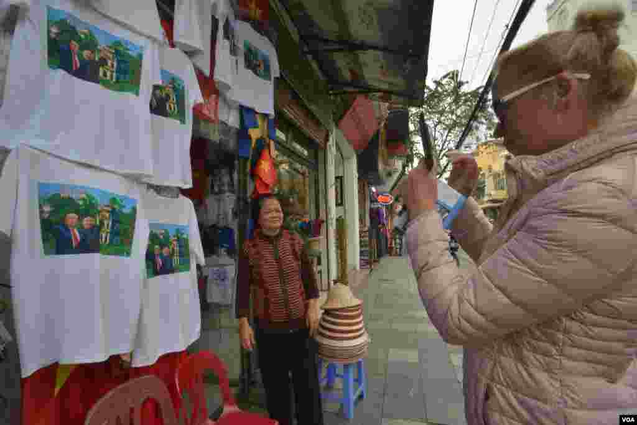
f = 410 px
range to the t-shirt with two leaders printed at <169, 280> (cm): 172.6
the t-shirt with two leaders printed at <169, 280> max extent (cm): 69.5
